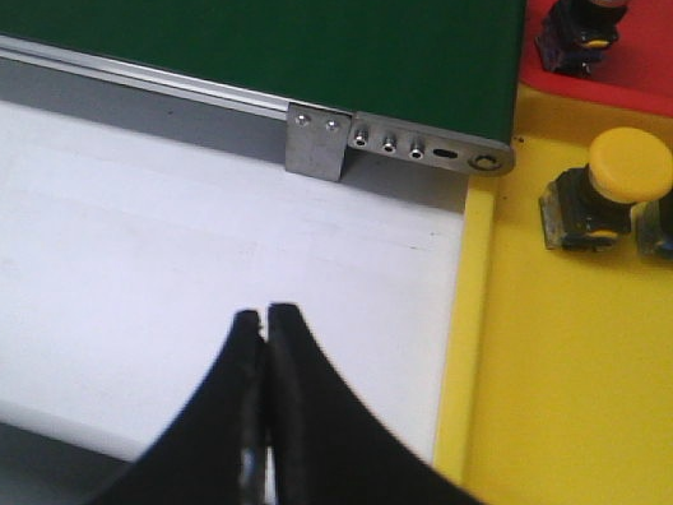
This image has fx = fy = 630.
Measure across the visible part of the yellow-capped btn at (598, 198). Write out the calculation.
Physical size ~ 8.0 cm
Opposite edges: (549, 248), (658, 139)
Size in the image = sqrt((658 - 549)**2 + (248 - 139)**2) = 154 px
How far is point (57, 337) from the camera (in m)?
0.33
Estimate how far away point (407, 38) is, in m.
0.33
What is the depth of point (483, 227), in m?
0.33
